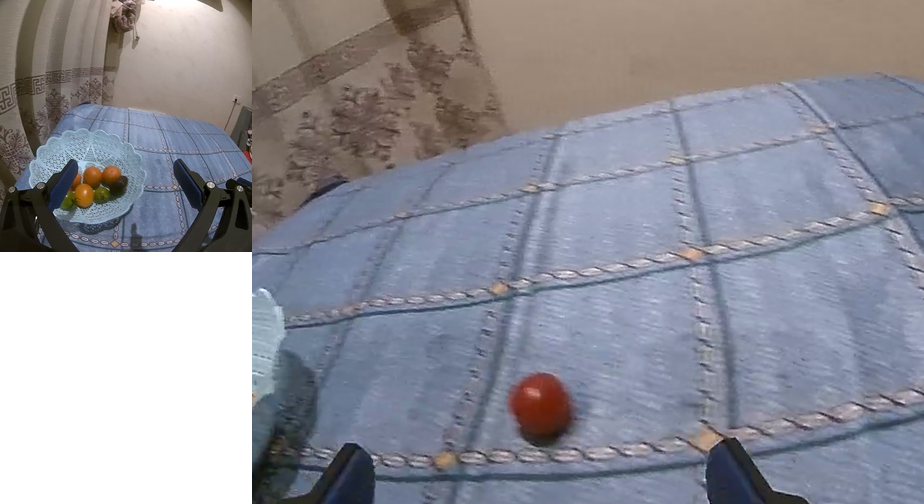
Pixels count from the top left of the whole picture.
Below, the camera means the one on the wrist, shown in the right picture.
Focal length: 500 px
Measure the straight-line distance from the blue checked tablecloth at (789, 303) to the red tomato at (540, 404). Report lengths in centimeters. Approximately 14.0cm.
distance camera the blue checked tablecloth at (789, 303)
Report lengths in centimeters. Approximately 24.0cm.
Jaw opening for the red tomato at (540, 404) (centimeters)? Approximately 2.9cm.
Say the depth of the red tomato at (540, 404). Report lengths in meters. Approximately 0.225m.
